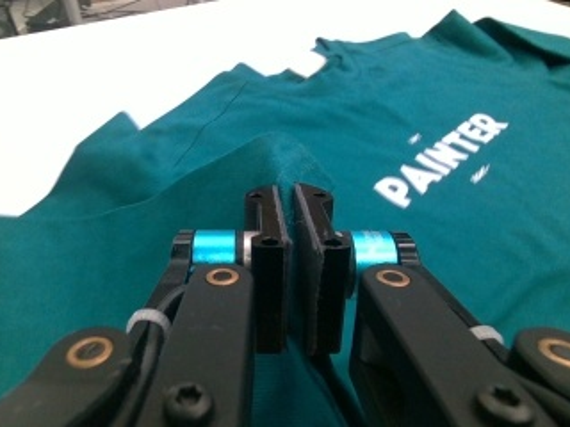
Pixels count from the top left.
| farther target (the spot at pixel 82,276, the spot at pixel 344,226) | the spot at pixel 344,226 |
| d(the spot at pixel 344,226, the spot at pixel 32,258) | 6.6 inches |
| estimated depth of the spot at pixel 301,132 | 11.0 inches |
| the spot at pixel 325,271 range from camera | 3.4 inches |
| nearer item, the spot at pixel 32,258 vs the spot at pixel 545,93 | the spot at pixel 32,258 |
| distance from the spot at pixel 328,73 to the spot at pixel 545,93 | 7.5 inches |
